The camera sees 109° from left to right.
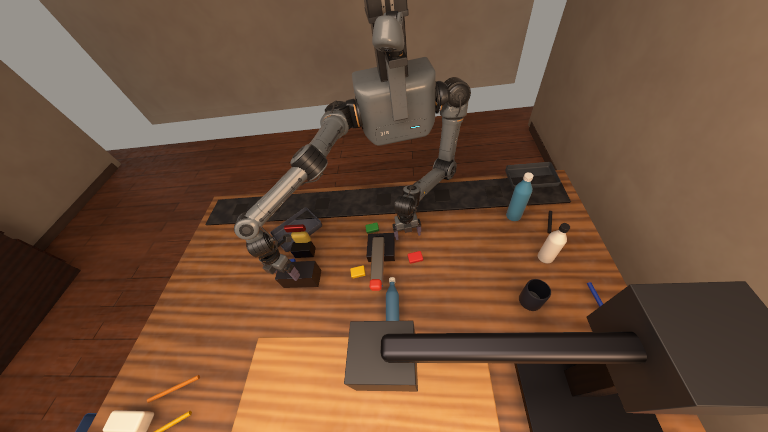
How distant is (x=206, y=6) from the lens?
2818 mm

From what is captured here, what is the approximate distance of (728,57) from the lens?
40.30 inches

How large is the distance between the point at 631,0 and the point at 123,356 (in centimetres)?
378.3

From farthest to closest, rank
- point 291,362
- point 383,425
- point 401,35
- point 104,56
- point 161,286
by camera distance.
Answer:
point 104,56 → point 161,286 → point 291,362 → point 383,425 → point 401,35

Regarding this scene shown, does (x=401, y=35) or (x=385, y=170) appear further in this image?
(x=385, y=170)

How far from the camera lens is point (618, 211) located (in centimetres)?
163.4

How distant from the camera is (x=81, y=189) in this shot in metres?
3.010

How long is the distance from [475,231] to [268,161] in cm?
256.7

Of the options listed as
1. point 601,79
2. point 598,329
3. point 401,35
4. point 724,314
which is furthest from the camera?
point 601,79

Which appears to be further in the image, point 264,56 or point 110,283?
point 264,56

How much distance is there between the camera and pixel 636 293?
1.578 feet

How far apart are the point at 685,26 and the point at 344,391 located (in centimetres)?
200.4

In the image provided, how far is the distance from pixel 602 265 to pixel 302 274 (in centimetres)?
119.3

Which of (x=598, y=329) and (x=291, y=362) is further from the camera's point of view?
(x=291, y=362)

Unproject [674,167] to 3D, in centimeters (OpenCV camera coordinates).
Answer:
(133.1, -22.2, 126.4)

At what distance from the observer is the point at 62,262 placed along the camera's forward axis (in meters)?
2.328

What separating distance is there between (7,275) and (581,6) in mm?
4483

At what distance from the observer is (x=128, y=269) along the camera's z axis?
7.826 feet

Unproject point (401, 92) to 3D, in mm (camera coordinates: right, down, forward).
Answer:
(65, -459, 1025)

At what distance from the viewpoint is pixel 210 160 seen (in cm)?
322.1

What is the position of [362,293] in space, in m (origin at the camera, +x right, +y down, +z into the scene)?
(-0.089, 0.321, 1.144)

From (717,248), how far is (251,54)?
4049 mm

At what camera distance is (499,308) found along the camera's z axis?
1.034 m
